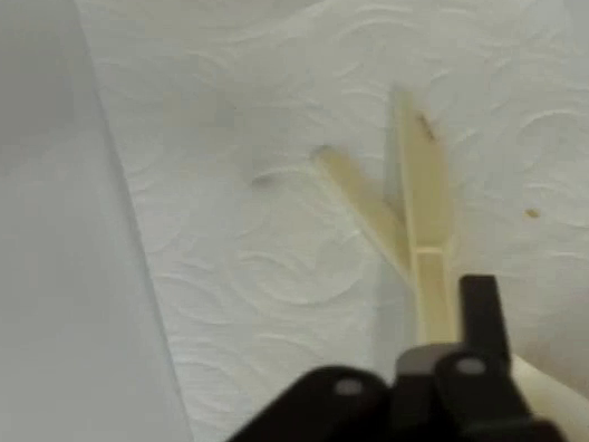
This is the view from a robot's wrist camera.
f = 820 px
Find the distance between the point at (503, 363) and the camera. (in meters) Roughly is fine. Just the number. 0.13
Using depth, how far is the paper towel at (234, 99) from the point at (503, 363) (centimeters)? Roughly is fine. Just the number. 18
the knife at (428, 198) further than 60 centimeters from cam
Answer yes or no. no
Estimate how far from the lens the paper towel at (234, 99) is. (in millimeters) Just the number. 286
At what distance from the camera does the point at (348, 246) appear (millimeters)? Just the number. 265
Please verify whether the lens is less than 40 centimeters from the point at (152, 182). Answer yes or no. yes
